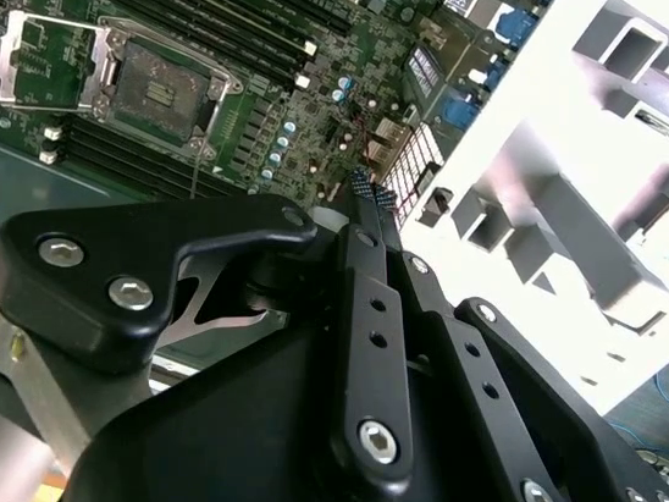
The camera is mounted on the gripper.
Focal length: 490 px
For the spot at (449, 115) and the empty cpu socket located at (160, 87), which is farther from the camera? Answer in a sentence.
Answer:
It's the empty cpu socket located at (160, 87).
Which is nearer in depth, the spot at (446, 18) or the spot at (285, 347)? Answer in a sentence.
Answer:
It's the spot at (285, 347).
If you measured from the camera, would the spot at (116, 257) or the spot at (288, 92) be closer? Answer in a sentence.
Answer:
I'd say the spot at (116, 257).
For this image, determine the depth of the spot at (590, 498). Answer in a sentence.
Answer:
Its depth is about 3.1 in.
